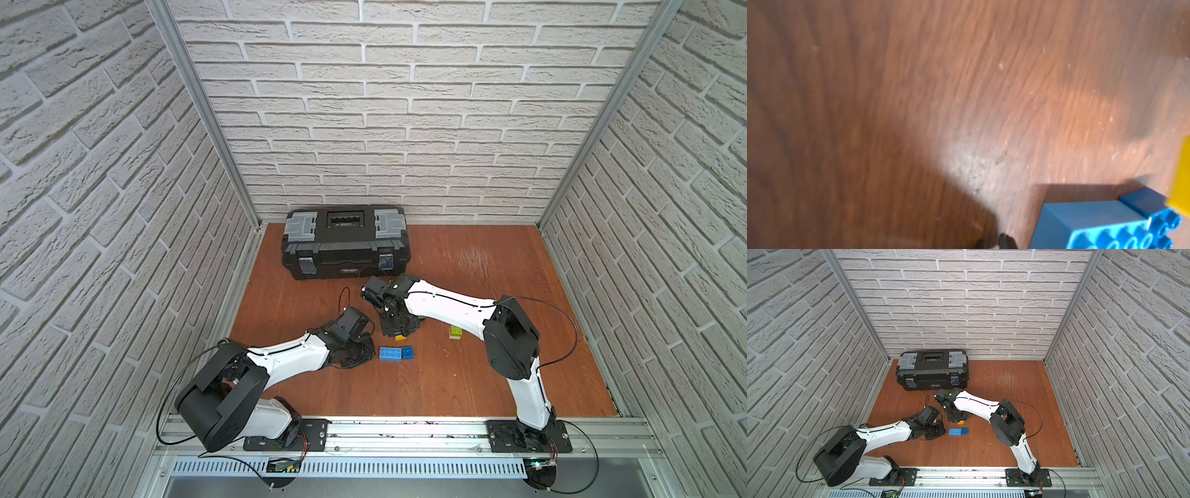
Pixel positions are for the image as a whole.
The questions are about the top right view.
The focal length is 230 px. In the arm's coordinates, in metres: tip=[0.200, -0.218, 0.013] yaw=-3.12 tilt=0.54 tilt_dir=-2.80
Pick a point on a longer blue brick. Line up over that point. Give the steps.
Longer blue brick: at (1089, 245)
Spot straight below the gripper: (996, 237)
Error right in the image ≈ 0.031 m
Error up in the image ≈ -0.001 m
Image right, in the arm's axes = (cos(yaw), sin(yaw)) = (cos(-3.12), sin(-3.12)) = (-1.000, -0.022)
Image up, in the arm's axes = (-sin(yaw), cos(yaw)) = (0.022, -1.000)
Move = error right · image right + error up · image up = 0.031 · (-1.000, -0.022) + (-0.001) · (0.022, -1.000) = (-0.031, 0.000) m
New position = tip + move = (0.200, -0.218) + (-0.031, 0.000) = (0.169, -0.218) m
Distance to move = √((-0.031)² + 0.000²) = 0.031 m
Lined up to begin with (within 0.02 m)? 0.031 ≥ 0.02, so no
